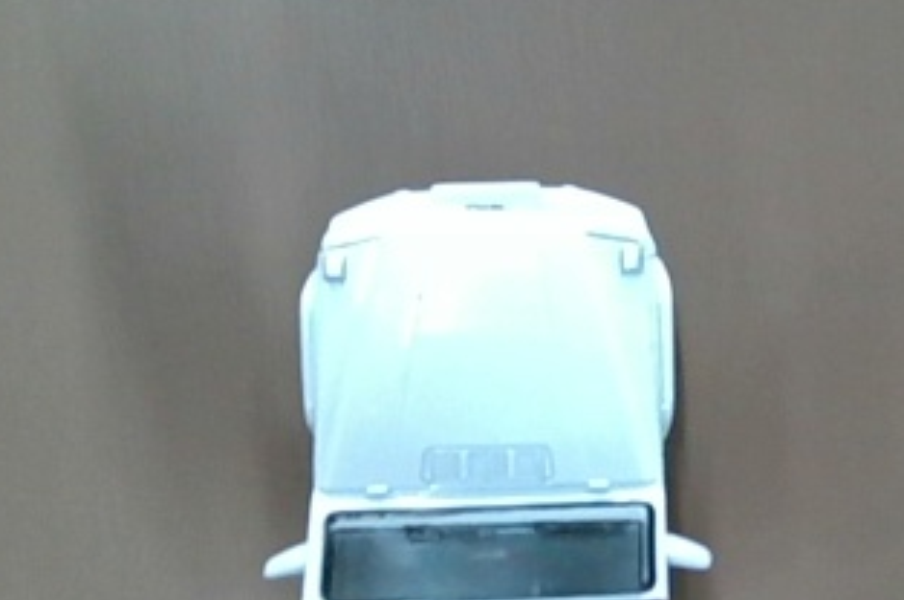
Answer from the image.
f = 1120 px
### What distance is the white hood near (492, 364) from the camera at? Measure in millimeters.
146 mm

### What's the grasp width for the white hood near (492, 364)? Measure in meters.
0.052 m

